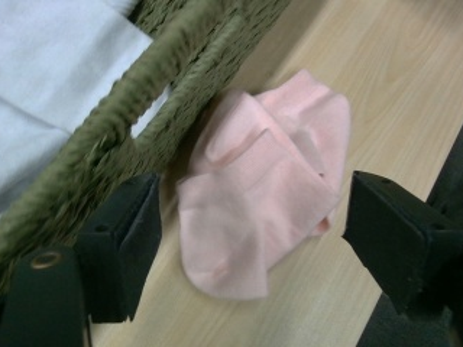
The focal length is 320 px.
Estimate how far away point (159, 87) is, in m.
0.095
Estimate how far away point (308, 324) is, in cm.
20.0
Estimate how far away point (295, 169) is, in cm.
18.0
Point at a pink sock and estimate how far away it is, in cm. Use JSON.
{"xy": [259, 188], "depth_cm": 18.0}
